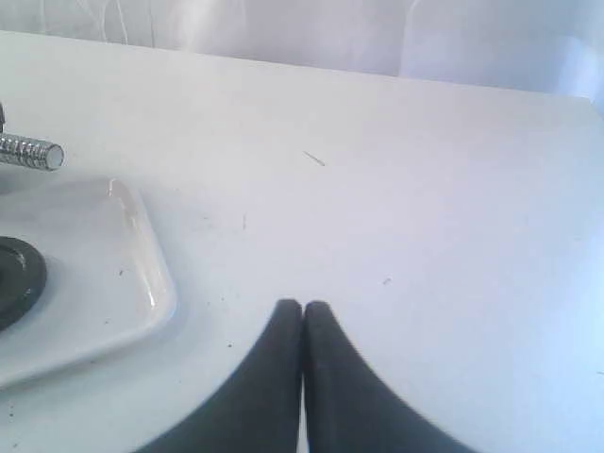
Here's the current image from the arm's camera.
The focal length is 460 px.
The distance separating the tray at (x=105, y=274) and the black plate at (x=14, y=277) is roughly 2 in.
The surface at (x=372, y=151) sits 19 in from the camera.
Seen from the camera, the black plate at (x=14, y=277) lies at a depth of 12 in.
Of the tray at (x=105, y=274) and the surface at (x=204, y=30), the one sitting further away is the surface at (x=204, y=30).
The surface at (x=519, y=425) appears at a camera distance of 10 in.
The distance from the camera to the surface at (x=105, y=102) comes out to 23 in.
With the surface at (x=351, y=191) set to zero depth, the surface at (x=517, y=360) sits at -6 in.
